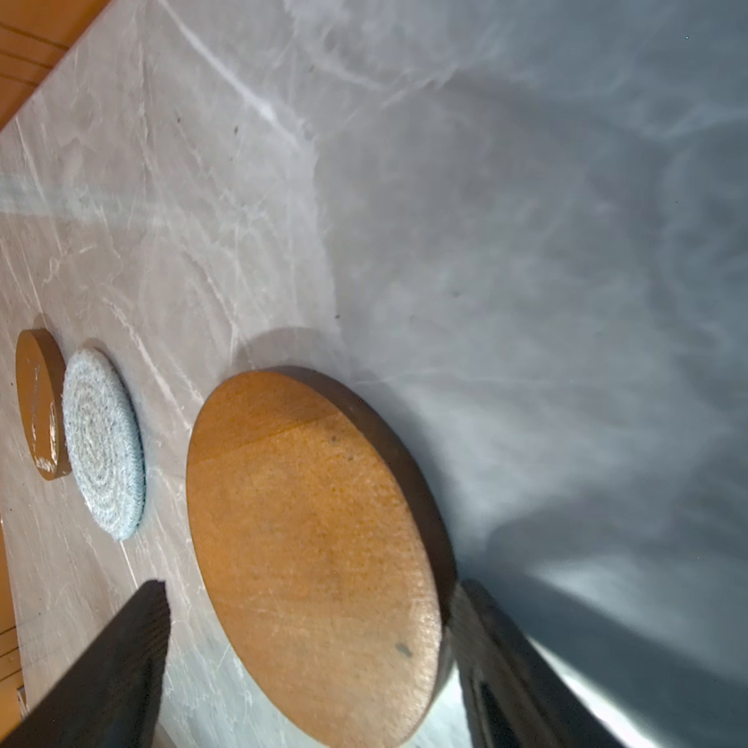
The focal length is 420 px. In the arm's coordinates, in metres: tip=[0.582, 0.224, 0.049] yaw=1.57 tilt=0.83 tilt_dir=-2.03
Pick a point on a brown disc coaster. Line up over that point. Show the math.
Brown disc coaster: pixel (315, 550)
Going straight down, the gripper lands at: (362, 563)
Offset right in the image ≈ -0.017 m
Offset up in the image ≈ -0.003 m
Image right, in the arm's axes = (cos(yaw), sin(yaw)) = (cos(1.57), sin(1.57)) = (0.001, 1.000)
Image up, in the arm's axes = (-sin(yaw), cos(yaw)) = (-1.000, 0.001)
Move = offset right * image right + offset up * image up = -0.017 * (0.001, 1.000) + (-0.003) * (-1.000, 0.001) = (0.003, -0.017) m
Goal = tip + move = (0.582, 0.224) + (0.003, -0.017) = (0.585, 0.207) m
Distance to move = sqrt(0.003^2 + (-0.017)^2) = 0.017 m
Lined up to begin with (within 0.02 m)? 0.017 < 0.02, so yes
